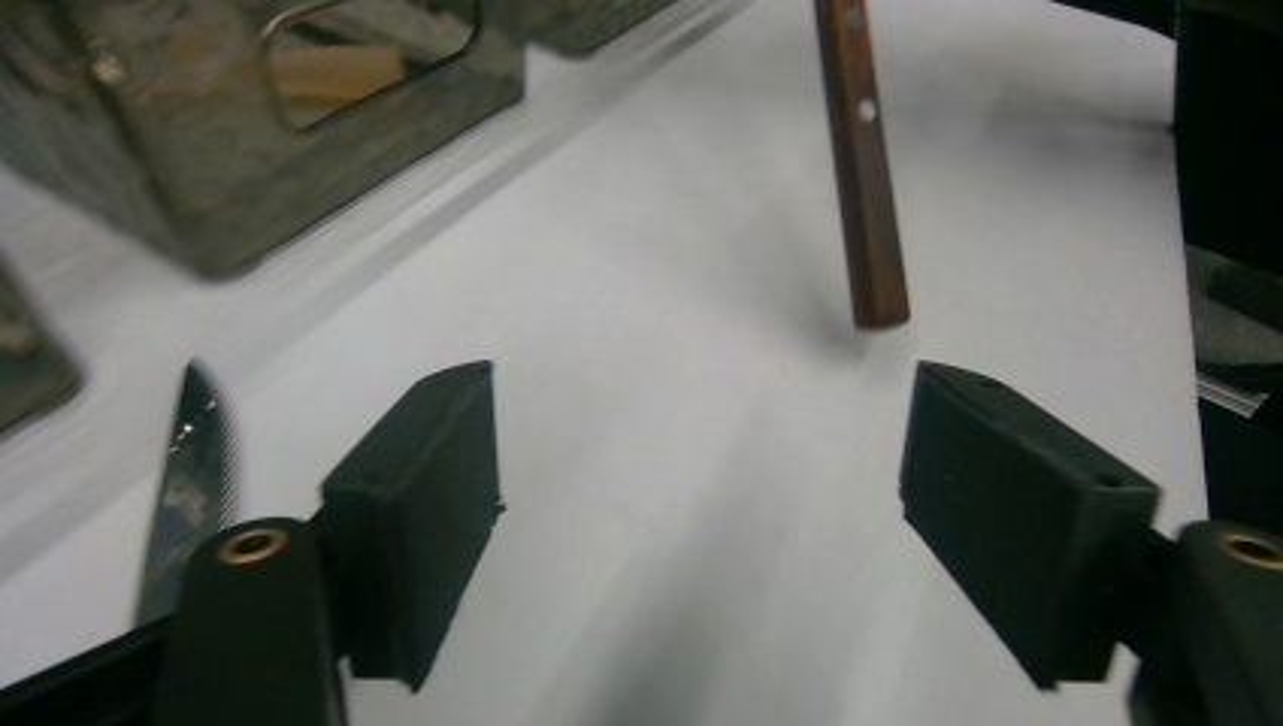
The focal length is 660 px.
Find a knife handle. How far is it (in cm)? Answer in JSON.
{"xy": [869, 231], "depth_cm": 17.8}
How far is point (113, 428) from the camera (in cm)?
15.4
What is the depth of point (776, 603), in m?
0.15
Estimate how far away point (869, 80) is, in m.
0.18
